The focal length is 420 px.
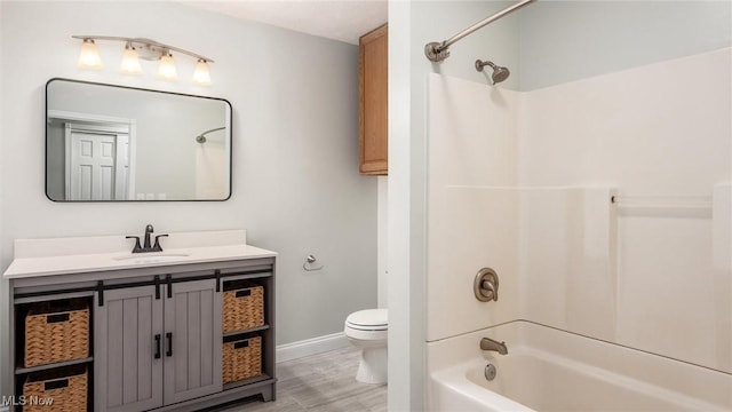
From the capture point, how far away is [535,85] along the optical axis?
2.03 metres

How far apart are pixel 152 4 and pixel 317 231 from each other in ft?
6.43

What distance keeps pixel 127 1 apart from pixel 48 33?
495mm

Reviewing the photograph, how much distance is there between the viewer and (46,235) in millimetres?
2469

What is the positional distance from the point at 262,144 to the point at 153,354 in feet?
5.28

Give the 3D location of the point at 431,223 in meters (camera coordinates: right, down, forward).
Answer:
(0.27, 0.07, 1.70)

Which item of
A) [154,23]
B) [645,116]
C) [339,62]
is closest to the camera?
[645,116]

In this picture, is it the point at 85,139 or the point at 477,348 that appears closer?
the point at 477,348

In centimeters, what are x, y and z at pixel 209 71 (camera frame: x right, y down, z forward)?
(-110, -95, 297)

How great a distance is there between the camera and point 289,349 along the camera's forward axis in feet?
10.9

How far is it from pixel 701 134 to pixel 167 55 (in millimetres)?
2889

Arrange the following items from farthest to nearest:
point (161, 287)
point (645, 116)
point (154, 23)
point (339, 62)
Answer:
point (339, 62)
point (154, 23)
point (161, 287)
point (645, 116)

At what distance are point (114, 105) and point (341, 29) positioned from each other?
1707 mm

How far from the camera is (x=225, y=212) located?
3.05m

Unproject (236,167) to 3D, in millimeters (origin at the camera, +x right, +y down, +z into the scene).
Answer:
(-950, -280, 3088)

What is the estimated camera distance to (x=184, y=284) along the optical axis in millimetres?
2350

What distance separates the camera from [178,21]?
9.36 feet

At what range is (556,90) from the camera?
6.40ft

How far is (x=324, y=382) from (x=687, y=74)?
261 centimetres

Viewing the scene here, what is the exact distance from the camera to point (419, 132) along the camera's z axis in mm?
1685

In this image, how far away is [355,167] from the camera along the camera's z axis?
3664 millimetres

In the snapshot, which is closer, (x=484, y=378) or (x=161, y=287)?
(x=484, y=378)

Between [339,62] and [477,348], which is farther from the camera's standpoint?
[339,62]
